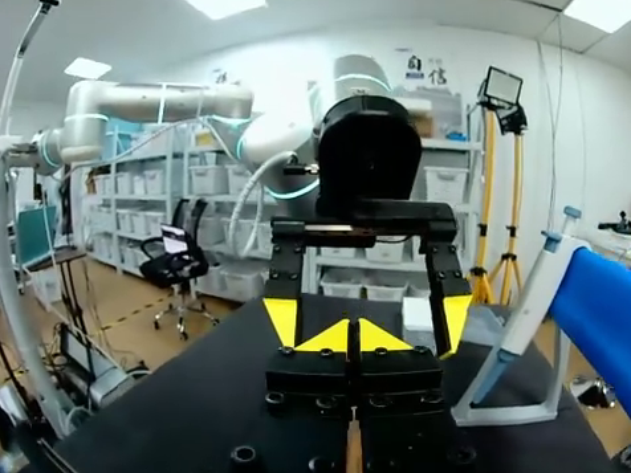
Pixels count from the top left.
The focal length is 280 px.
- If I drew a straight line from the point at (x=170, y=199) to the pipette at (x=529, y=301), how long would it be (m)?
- 2.7m
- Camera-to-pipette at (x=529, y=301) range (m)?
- 0.2m
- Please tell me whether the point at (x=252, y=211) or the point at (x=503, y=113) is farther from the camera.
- the point at (x=252, y=211)
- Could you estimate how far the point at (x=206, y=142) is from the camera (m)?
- 2.2m
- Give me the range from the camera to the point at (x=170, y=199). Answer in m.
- 2.3m
